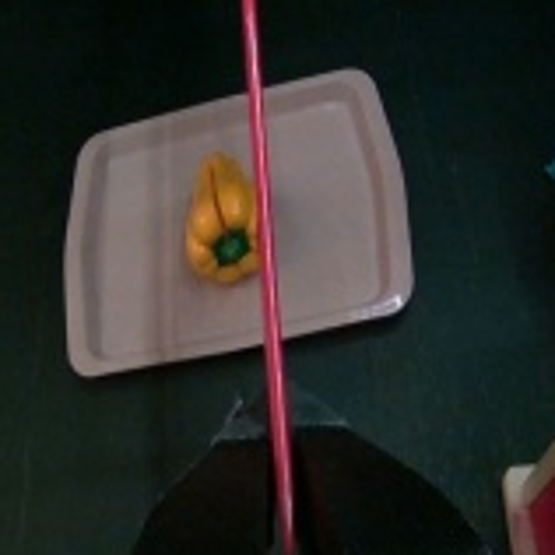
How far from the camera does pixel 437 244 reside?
35.8cm

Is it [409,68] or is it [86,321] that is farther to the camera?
[409,68]

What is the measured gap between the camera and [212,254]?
0.333 m

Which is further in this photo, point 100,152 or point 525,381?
point 100,152

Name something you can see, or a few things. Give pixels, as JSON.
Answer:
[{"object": "knife", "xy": [268, 258]}]

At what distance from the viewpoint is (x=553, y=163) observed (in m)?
0.371

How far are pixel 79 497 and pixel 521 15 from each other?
40.0cm

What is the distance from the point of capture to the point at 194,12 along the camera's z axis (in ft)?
1.553

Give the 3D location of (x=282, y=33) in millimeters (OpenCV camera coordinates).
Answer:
(4, -144, 453)

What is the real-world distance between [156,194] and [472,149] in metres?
0.218

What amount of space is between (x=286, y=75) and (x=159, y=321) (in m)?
0.179

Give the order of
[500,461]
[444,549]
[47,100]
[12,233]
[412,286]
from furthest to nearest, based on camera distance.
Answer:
1. [47,100]
2. [12,233]
3. [412,286]
4. [500,461]
5. [444,549]

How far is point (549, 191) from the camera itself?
0.364 metres

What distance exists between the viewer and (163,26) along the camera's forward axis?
47.1cm

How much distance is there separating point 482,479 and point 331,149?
195 millimetres

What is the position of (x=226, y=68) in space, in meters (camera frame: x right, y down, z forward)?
(-0.040, -0.121, 0.441)

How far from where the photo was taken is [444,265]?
1.153ft

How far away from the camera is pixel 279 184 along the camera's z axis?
1.282ft
